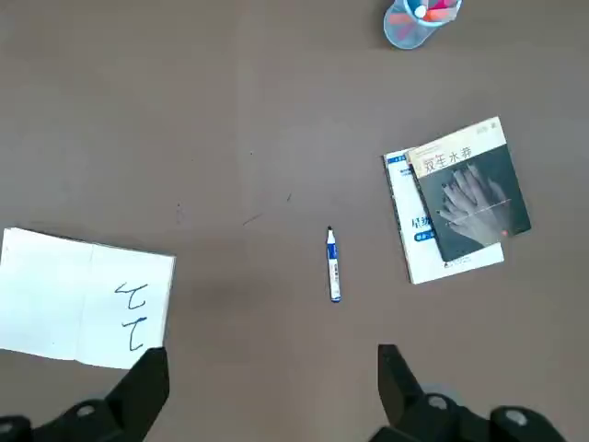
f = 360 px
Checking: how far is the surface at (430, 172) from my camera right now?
61.0 cm.
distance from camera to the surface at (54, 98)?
59.5 cm.
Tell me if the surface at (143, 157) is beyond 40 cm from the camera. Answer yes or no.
Yes.
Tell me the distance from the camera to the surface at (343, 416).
66.1 cm.
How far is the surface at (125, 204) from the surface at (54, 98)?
21.2 cm.
